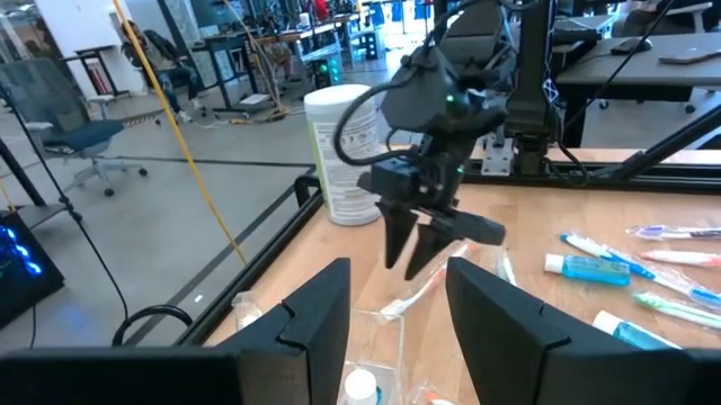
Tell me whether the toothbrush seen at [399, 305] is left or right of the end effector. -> Right
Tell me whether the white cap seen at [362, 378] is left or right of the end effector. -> Left
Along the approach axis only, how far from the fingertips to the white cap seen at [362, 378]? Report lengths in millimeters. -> 112 millimeters
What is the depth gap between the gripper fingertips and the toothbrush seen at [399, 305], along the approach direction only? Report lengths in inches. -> 11.4 inches
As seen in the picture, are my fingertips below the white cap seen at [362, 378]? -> No
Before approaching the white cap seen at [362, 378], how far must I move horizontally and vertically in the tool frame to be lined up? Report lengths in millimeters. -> Left 11 millimeters / down 156 millimeters
